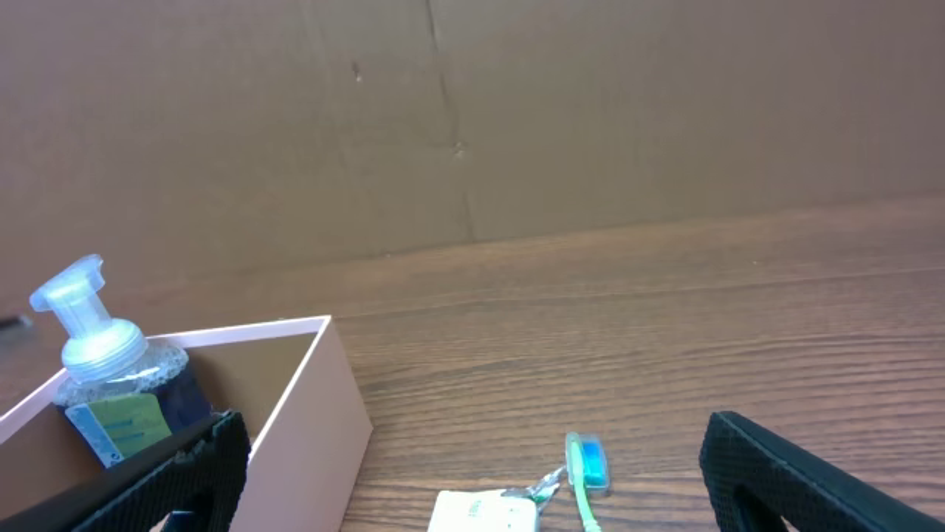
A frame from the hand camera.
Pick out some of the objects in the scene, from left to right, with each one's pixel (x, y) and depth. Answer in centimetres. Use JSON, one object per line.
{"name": "clear soap pump bottle", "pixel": [123, 390], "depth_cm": 29.7}
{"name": "white box", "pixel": [294, 387], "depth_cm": 25.8}
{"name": "green toothbrush", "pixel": [586, 467], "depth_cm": 28.6}

